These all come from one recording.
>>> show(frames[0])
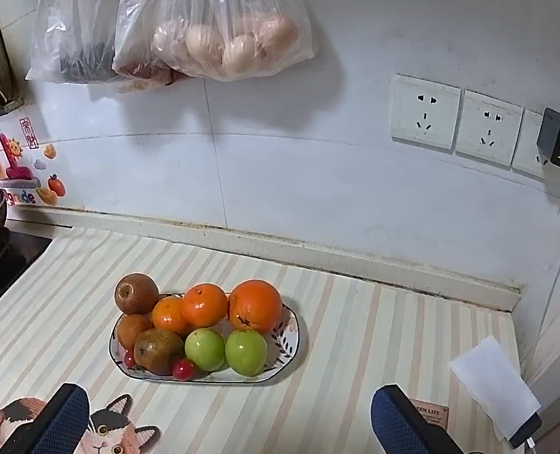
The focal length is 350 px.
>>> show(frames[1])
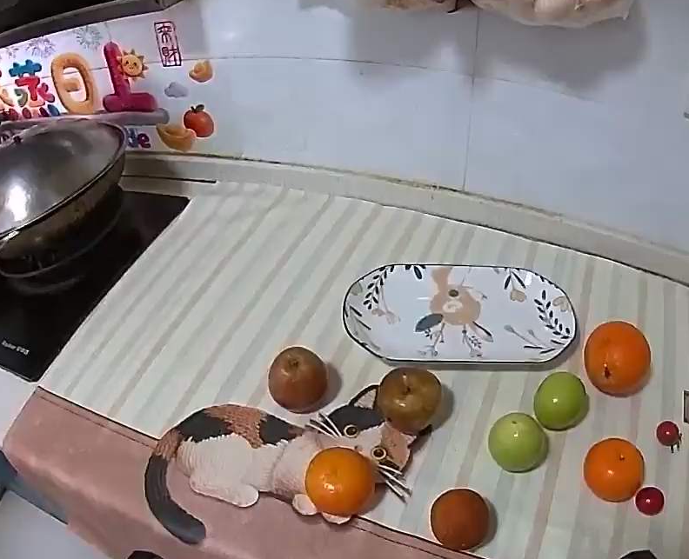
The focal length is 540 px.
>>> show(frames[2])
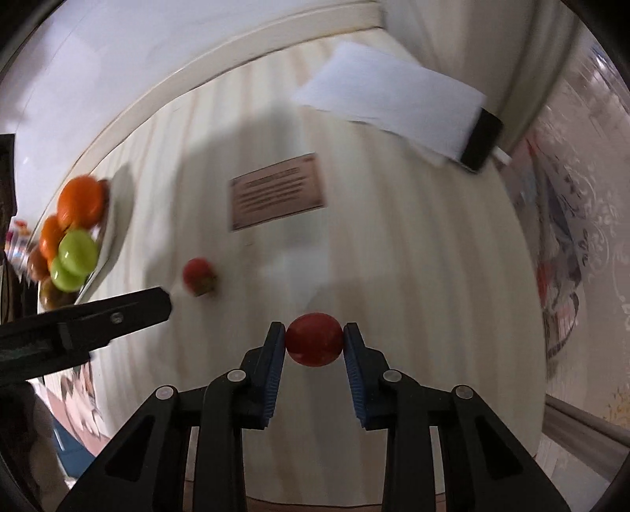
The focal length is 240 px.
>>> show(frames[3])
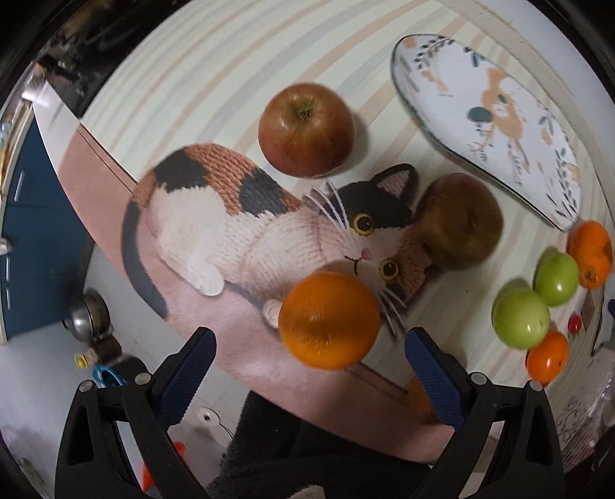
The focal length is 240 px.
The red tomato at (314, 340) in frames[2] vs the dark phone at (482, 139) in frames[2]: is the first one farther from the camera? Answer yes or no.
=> no
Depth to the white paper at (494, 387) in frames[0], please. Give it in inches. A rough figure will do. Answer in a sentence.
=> The photo places the white paper at (494, 387) in frames[0] at a depth of 15 inches.
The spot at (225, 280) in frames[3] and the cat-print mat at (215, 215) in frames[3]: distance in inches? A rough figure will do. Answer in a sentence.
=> As the crow flies, the spot at (225, 280) in frames[3] to the cat-print mat at (215, 215) in frames[3] is 2 inches.
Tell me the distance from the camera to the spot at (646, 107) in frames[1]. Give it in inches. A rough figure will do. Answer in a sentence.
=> The z-distance from the camera to the spot at (646, 107) in frames[1] is 22 inches.
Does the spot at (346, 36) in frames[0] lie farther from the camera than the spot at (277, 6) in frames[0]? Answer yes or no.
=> yes
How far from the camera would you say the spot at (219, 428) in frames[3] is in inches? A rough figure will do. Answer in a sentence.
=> From where the picture was taken, the spot at (219, 428) in frames[3] is about 42 inches away.
